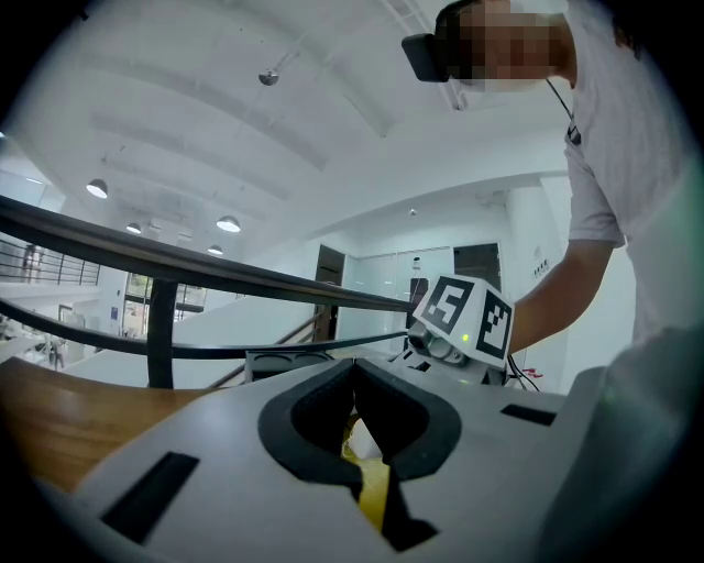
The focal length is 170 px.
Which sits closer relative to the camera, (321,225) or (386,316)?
(321,225)

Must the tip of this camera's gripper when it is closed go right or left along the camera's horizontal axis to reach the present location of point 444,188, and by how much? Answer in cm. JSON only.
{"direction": "right", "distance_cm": 116.3}

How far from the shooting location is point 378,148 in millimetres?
2657

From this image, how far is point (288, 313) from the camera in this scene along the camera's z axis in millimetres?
2550

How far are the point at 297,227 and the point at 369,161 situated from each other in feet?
7.687

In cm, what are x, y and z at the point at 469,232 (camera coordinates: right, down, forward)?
(289.1, -122.7, 362.6)

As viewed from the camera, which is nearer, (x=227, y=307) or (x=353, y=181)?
(x=227, y=307)

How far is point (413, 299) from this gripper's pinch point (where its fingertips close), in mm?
1951

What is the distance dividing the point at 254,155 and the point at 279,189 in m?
1.347

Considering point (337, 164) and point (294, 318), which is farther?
point (337, 164)

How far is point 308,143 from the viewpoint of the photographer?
122.38 inches

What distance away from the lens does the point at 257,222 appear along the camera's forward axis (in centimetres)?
585.4

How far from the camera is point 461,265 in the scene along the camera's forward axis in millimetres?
3945

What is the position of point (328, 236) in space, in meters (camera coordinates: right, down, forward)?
(-0.769, -1.313, 4.807)

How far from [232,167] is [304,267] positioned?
356.6 centimetres

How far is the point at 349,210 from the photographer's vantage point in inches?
115.72

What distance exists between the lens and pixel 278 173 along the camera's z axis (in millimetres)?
3930

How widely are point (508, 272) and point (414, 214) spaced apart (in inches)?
108.05

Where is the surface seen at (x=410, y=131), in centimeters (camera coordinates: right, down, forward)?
(98.6, -262.0, 223.9)

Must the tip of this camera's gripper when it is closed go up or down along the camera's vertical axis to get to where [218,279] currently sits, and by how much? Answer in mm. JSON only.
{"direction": "up", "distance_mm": 57}

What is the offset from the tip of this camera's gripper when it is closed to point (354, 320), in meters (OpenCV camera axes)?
(0.006, 1.183, 5.009)

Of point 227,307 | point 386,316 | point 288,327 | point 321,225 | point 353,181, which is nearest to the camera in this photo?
point 227,307

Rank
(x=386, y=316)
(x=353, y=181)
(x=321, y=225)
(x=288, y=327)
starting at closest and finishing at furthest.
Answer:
(x=288, y=327)
(x=353, y=181)
(x=321, y=225)
(x=386, y=316)

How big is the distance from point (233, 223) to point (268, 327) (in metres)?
3.017

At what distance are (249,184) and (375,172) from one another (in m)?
3.857

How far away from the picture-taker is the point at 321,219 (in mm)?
3450

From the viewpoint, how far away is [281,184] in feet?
14.325
